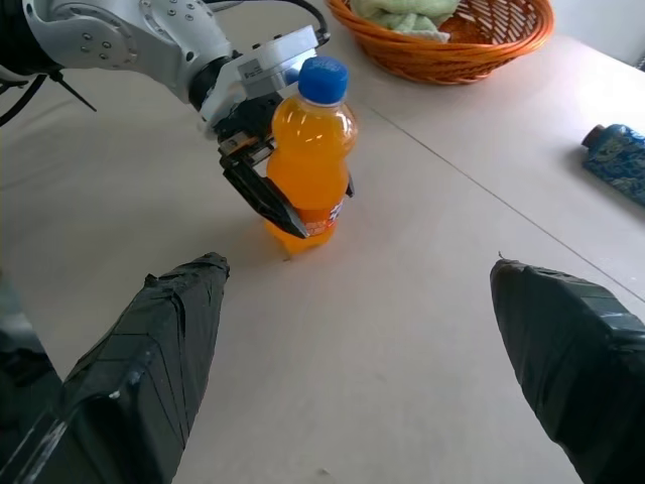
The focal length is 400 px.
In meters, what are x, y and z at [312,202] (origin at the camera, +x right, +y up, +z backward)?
(-0.003, 0.025, -0.260)

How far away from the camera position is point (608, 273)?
33.0 cm

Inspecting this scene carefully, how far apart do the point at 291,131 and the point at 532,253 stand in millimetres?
241

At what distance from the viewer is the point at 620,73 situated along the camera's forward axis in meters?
0.522

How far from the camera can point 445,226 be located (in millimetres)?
349

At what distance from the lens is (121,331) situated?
0.065 meters

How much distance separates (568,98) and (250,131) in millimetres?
423

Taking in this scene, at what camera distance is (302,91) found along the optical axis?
212 mm

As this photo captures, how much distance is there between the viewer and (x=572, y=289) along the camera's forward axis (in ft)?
0.241

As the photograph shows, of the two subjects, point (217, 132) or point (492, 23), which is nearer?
point (217, 132)

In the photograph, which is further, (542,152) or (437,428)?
(542,152)

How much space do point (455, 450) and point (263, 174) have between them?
24.6 centimetres

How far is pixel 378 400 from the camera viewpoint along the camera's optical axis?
10.19 inches

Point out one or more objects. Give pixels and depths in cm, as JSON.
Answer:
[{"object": "orange bottle", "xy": [308, 151], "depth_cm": 22.6}]

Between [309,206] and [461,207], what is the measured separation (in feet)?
0.555

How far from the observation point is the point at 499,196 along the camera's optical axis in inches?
14.76

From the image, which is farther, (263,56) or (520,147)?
(520,147)

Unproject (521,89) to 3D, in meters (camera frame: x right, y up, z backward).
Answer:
(0.247, 0.183, -0.478)
